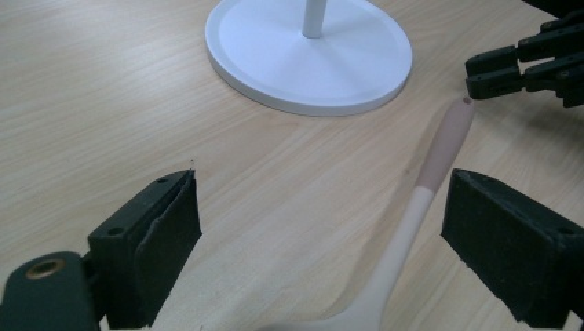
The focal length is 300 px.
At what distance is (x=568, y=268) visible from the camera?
2.33 inches

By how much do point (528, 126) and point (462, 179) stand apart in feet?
0.863

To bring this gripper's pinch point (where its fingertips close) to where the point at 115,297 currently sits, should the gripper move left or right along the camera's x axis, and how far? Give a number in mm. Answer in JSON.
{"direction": "left", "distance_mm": 48}

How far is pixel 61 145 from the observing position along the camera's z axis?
8.46 inches

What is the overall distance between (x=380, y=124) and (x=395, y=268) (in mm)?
123

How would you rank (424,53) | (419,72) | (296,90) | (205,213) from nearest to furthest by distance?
(205,213)
(296,90)
(419,72)
(424,53)

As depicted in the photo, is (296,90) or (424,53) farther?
(424,53)

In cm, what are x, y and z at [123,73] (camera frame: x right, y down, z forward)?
(-14.8, -8.1, 26.1)

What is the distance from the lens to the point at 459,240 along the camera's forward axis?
8.7 cm

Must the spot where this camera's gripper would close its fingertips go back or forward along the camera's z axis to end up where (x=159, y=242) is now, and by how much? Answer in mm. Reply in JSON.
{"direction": "back", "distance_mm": 41}

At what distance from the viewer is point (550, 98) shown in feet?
1.005

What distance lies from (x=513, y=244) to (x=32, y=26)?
39.6cm

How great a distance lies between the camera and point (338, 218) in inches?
8.10

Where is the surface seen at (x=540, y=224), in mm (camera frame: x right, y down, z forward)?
(53, 13, 64)

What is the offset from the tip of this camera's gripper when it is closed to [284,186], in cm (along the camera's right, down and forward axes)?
(-1.5, 0.8, 10.2)

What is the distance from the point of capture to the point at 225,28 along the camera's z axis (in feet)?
0.966

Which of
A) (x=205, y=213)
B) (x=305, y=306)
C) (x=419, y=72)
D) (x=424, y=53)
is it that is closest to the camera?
(x=305, y=306)

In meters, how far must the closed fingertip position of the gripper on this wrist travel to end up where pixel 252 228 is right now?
0.095

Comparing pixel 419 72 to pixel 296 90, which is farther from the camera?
pixel 419 72

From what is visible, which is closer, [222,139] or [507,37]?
[222,139]

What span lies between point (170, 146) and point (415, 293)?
196mm

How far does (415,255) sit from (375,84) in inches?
6.03

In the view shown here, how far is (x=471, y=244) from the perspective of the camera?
8.2 centimetres

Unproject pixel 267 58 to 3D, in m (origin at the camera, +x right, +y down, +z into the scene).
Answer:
(-0.023, -0.099, 0.276)

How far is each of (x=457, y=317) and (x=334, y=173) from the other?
0.392ft

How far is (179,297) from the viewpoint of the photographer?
0.551 feet

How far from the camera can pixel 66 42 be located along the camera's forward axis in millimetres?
275
